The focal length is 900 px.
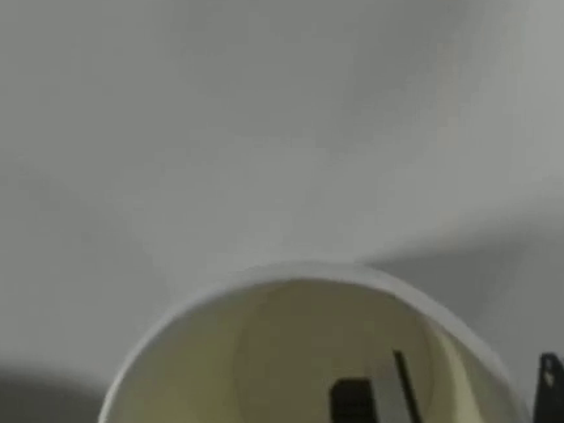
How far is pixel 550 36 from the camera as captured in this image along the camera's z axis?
0.764ft

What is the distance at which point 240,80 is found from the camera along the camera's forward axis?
24.2 centimetres

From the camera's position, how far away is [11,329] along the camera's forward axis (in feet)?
0.82

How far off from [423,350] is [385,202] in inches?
1.61

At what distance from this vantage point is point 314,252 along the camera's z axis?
24.1cm

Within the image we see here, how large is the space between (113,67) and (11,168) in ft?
0.13

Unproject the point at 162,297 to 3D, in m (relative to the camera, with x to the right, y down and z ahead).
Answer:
(-0.033, 0.024, 0.247)

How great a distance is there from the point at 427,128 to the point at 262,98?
1.74 inches

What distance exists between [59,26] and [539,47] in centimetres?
12.6

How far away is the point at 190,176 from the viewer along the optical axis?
0.24 m

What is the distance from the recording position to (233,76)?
0.24 meters

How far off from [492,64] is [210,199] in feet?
0.27

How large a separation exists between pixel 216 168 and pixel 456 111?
0.213ft

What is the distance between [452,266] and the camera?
0.24 metres

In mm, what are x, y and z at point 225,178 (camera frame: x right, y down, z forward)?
(-15, -8, 243)

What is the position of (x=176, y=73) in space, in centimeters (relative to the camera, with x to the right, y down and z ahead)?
(-2.8, -3.6, 24.4)

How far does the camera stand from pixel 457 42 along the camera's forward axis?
23.6 centimetres

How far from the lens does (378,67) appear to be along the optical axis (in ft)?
0.78
